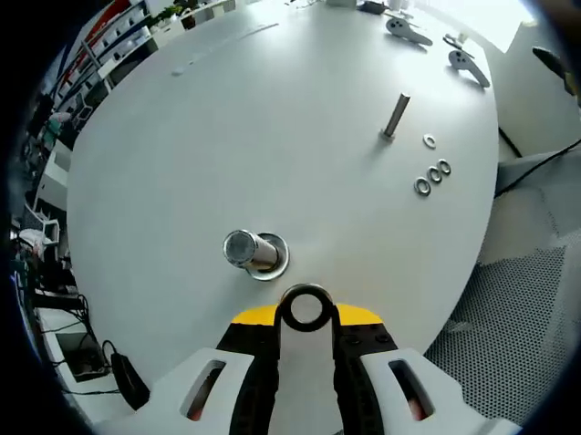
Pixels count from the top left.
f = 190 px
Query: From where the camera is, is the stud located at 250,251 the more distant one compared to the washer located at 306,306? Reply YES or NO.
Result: NO
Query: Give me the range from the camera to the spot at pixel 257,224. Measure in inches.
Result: 6.4 inches
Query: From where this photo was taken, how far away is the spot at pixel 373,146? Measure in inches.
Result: 6.8 inches
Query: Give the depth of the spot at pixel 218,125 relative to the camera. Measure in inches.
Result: 8.0 inches
